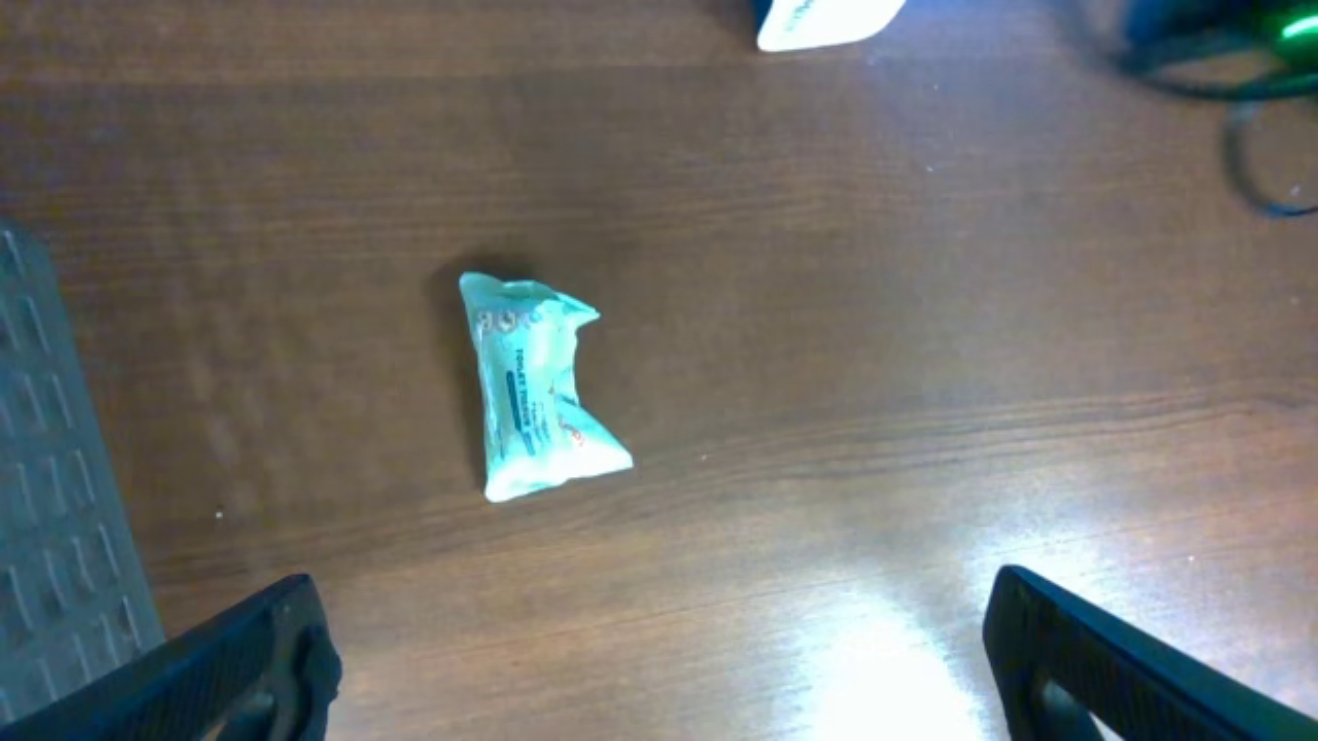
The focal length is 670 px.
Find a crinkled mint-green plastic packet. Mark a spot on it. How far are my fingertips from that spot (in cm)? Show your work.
Where the fingertips would meet: pixel (654, 608), depth ≈ 9.5 cm
Crinkled mint-green plastic packet: pixel (550, 445), depth ≈ 35.5 cm
Forward = object depth − fingertip depth = 35.5 − 9.5 = 26.0 cm
Right of the fingertips ≈ -5.8 cm
Down from the fingertips ≈ 0.6 cm
Distance = √(forward² + right² + down²) = √(26.0² + (-5.8)² + 0.6²) = 26.6 cm
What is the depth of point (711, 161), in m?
0.413
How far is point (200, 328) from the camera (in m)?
0.357
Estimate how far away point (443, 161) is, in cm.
38.1
